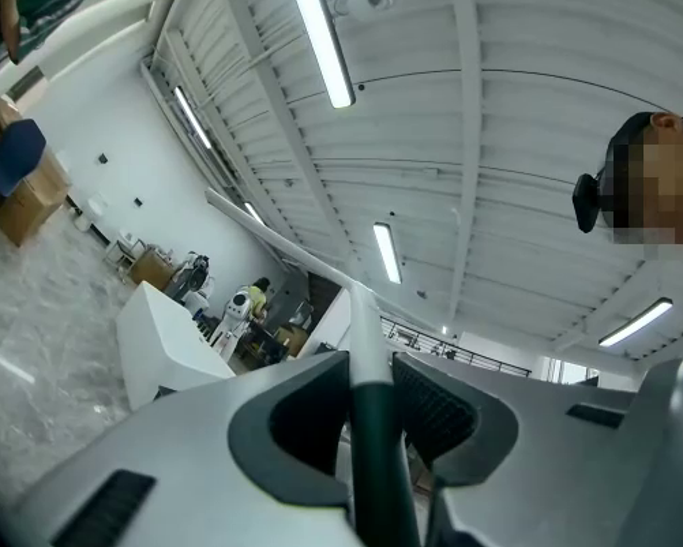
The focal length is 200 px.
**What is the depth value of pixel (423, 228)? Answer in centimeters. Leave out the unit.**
218.9

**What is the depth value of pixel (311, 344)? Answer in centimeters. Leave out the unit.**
441.3

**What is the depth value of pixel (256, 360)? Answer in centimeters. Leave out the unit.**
404.6

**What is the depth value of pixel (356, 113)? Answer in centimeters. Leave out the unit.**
148.6

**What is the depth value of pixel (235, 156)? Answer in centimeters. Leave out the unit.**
308.0

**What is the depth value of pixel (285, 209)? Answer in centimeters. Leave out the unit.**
389.9

